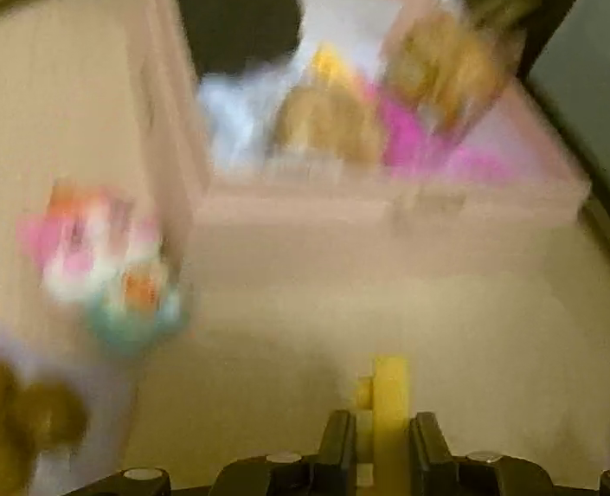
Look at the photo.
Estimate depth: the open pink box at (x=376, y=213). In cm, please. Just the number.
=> 26.3
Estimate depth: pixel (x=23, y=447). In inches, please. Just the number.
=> 7.6
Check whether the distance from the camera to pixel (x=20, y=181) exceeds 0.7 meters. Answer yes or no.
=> no
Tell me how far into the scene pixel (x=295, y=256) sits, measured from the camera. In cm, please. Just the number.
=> 26.8
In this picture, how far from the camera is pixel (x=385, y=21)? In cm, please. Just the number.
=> 42.0
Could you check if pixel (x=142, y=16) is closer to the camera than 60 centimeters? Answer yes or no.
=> yes
